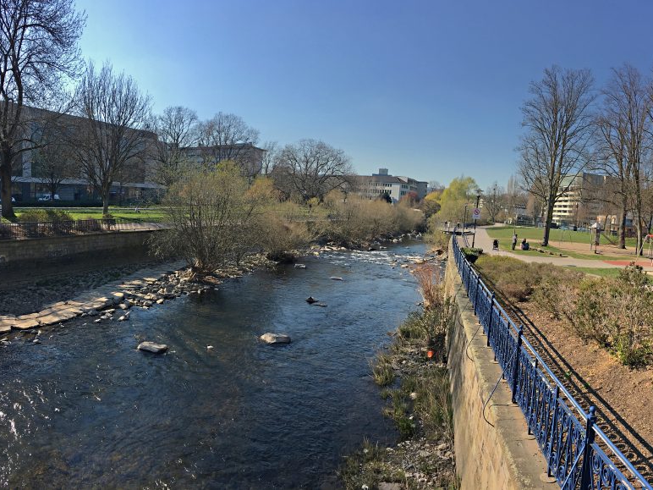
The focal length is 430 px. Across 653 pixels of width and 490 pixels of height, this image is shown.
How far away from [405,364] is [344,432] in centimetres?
352

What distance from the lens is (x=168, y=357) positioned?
12062mm

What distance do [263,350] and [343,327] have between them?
3.27 m

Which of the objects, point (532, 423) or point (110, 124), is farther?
point (110, 124)

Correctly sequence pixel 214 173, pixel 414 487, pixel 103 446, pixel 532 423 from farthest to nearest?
pixel 214 173, pixel 103 446, pixel 414 487, pixel 532 423

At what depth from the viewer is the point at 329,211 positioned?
42552 mm

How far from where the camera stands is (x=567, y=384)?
582 cm

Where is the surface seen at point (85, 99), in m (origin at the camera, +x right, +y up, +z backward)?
(-18.62, 11.26, -34.10)

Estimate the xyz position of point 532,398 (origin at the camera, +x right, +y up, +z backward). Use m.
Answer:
(2.23, -1.66, -4.57)

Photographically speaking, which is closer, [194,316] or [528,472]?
[528,472]

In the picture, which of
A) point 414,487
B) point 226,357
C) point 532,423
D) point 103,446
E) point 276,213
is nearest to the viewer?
point 532,423

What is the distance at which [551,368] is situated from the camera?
20.9 ft

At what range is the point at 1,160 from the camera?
26195 mm

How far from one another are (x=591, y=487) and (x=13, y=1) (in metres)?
30.1

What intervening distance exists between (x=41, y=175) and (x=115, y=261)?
1756 inches

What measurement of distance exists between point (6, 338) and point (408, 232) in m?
51.8

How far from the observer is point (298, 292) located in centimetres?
2040

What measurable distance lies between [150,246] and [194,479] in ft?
62.4

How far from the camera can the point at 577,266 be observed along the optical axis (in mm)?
18592

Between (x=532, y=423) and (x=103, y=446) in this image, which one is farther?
(x=103, y=446)

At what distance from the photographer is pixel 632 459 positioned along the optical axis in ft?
13.7

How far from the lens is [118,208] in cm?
5185

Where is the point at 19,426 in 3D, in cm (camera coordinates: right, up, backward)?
(-588, -348, -853)
